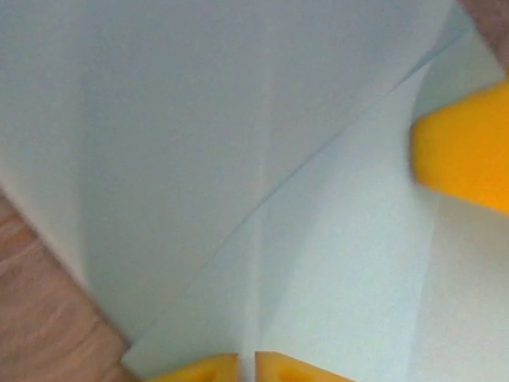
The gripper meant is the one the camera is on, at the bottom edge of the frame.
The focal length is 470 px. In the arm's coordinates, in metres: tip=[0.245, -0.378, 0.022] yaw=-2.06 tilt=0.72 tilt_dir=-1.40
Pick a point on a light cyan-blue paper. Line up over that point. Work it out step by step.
Light cyan-blue paper: pixel (191, 95)
Going straight down, the gripper lands at: (236, 373)
Gap right in the image ≈ -0.010 m
Gap up in the image ≈ 0.056 m
Image right, in the arm's axes = (cos(yaw), sin(yaw)) = (cos(-2.06), sin(-2.06)) = (-0.470, -0.883)
Image up, in the arm's axes = (-sin(yaw), cos(yaw)) = (0.883, -0.470)
Move = gap right × image right + gap up × image up = -0.010 × (-0.470, -0.883) + 0.056 × (0.883, -0.470) = (0.054, -0.017) m
Goal = tip + move = (0.245, -0.378) + (0.054, -0.017) = (0.299, -0.395) m
Distance to move = √(0.054² + (-0.017)²) = 0.057 m
Lined up before moving (within 0.02 m)? 0.057 ≥ 0.02, so no
